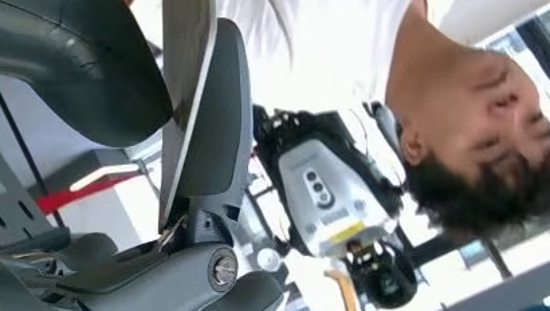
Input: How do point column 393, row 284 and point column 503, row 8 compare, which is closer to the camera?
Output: Point column 393, row 284.
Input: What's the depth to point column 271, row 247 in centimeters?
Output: Approximately 210.5 cm.
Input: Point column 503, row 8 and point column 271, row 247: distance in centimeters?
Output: Approximately 170.3 cm.
